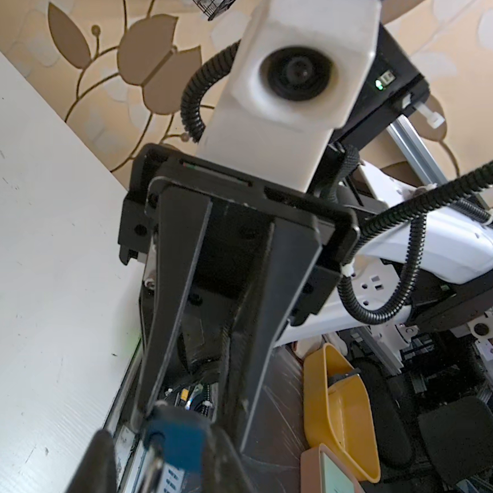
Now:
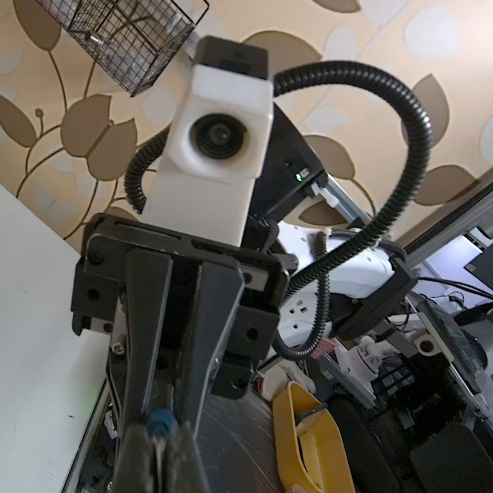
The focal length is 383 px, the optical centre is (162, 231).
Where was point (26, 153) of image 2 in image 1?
[78, 75]
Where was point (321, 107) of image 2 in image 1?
[426, 50]
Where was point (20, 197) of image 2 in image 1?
[69, 123]
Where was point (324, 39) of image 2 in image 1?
out of view
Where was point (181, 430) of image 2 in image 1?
on the gripper
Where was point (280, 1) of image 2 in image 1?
out of view
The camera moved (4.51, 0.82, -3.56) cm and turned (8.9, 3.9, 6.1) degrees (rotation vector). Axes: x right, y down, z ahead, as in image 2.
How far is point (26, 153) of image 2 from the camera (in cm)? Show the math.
Match in image 1: (78, 75)
Lens distortion: small, but non-square pixels can throw off triangulation
Depth ~ 77.0 cm
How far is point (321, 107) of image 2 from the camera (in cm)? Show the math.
Match in image 1: (426, 50)
Lens distortion: small, but non-square pixels can throw off triangulation
Depth ~ 64.2 cm
